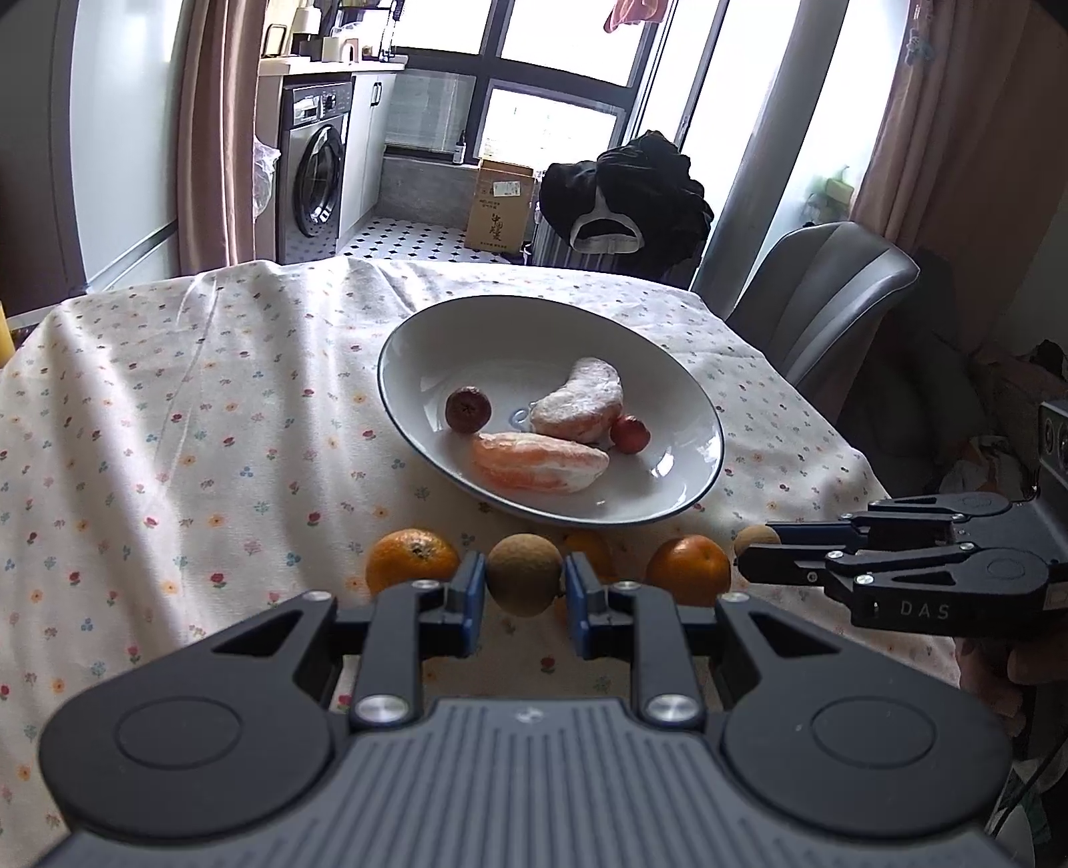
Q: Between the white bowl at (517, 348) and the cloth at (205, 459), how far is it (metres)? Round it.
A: 0.22 metres
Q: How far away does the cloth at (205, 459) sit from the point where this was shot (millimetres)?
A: 229 millimetres
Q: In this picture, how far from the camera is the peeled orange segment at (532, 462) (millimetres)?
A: 252 millimetres
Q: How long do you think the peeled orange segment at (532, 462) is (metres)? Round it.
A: 0.07 metres
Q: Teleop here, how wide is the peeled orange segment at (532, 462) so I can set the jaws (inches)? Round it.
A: 1 inch
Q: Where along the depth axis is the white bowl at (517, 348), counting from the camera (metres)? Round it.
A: 0.34 metres
